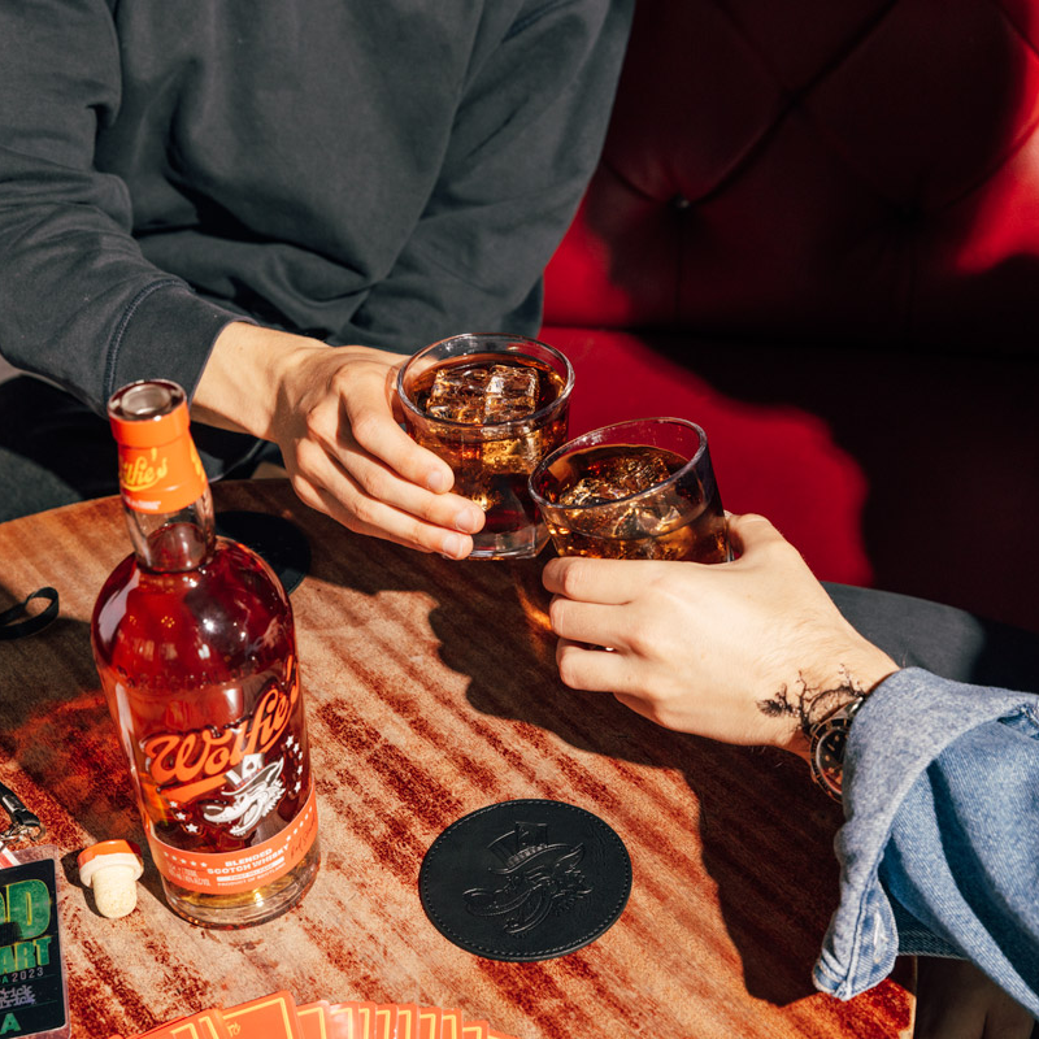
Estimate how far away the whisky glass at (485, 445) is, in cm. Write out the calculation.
Edge pixels: (485, 333), (485, 559)
Real span ≈ 18.5 cm
Span in pixels = 559 - 333 = 226 px
Focal length ≈ 1160 px
Depth = focal length * real span / span in pixels = 1160 * 18.5 / 226 = 95.0 cm
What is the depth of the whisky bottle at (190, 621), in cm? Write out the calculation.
Edge pixels: (142, 381), (252, 923)
Real span ≈ 34.6 cm
Span in pixels = sqrt((252 - 142)^2 + (923 - 381)^2) = 553 px
Depth = focal length * real span / span in pixels = 1160 * 34.6 / 553 = 72.6 cm
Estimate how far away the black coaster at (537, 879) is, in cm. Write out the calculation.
Edge pixels: (417, 882), (632, 882)
Real span ≈ 15.4 cm
Span in pixels = 632 - 417 = 215 px
Depth = focal length * real span / span in pixels = 1160 * 15.4 / 215 = 83.1 cm
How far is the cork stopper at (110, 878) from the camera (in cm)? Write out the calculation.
Edge pixels: (110, 839), (110, 918)
Real span ≈ 5.4 cm
Span in pixels = 918 - 839 = 79 px
Depth = focal length * real span / span in pixels = 1160 * 5.4 / 79 = 79.3 cm
